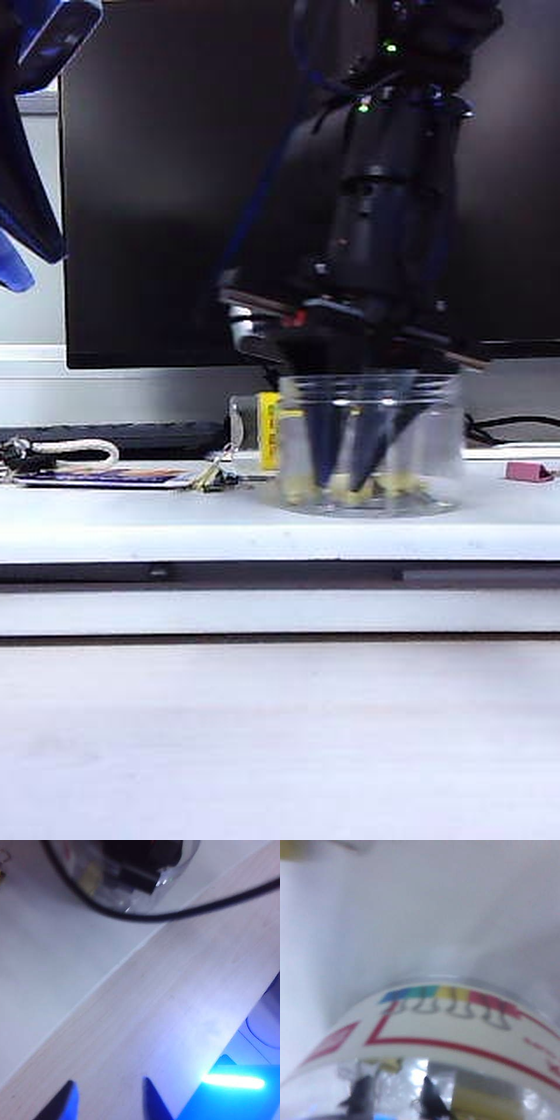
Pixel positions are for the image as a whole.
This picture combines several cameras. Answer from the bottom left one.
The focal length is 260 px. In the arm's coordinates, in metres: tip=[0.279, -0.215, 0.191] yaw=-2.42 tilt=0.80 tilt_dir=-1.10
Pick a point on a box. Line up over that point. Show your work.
Box: at (120, 875)
Going straight down, the gripper lands at: (81, 1062)
Error right in the image ≈ -0.001 m
Error up in the image ≈ 0.084 m
Image right, in the arm's axes = (cos(yaw), sin(yaw)) = (cos(-2.42), sin(-2.42)) = (-0.751, -0.661)
Image up, in the arm's axes = (-sin(yaw), cos(yaw)) = (0.661, -0.751)
Move = error right × image right + error up × image up = -0.001 × (-0.751, -0.661) + 0.084 × (0.661, -0.751) = (0.056, -0.062) m
Target = tip + move = (0.279, -0.215) + (0.056, -0.062) = (0.335, -0.277) m
Distance to move = √(0.056² + (-0.062)²) = 0.084 m
Lined up before moving (within 0.02 m)? 0.084 ≥ 0.02, so no
